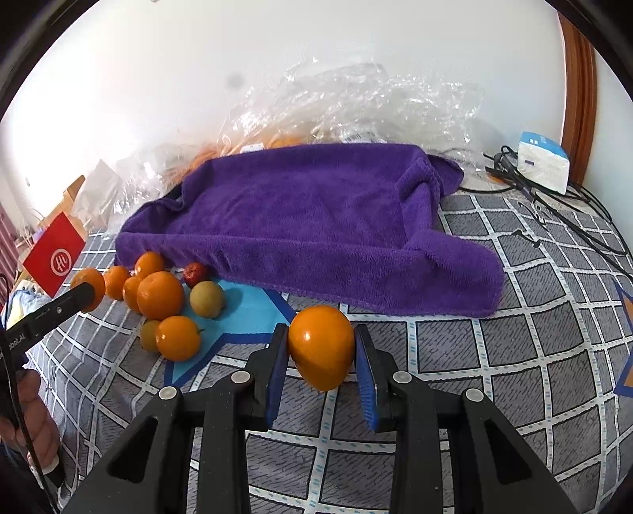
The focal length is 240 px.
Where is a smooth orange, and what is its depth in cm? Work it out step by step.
Location: (319, 332)
Edges: (294, 360), (353, 332)
Apparent size = √((353 - 294)² + (360 - 332)²) = 65 px
Physical size ≈ 2.9 cm
Distance = focal length × physical size / apparent size = 240 × 2.9 / 65 = 10.7 cm
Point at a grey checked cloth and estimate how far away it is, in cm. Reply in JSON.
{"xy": [324, 473], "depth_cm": 8.5}
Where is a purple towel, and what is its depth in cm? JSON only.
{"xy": [328, 222], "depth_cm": 21.6}
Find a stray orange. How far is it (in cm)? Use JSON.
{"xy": [177, 332], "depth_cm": 13.3}
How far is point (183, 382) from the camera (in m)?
0.128
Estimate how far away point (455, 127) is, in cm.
28.7
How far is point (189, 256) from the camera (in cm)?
19.0
